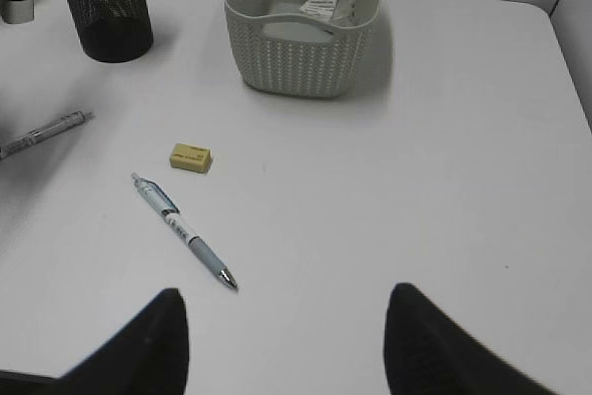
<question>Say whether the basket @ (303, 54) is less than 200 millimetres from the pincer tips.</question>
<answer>No.</answer>
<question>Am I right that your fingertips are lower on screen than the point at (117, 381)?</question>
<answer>No.</answer>
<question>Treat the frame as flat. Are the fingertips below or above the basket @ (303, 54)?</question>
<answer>Below.</answer>
